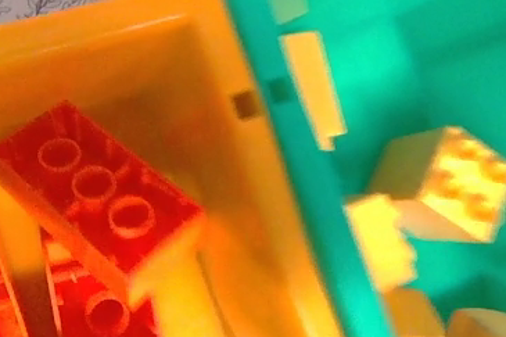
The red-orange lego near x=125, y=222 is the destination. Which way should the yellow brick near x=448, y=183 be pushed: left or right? left
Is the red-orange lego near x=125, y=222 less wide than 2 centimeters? no
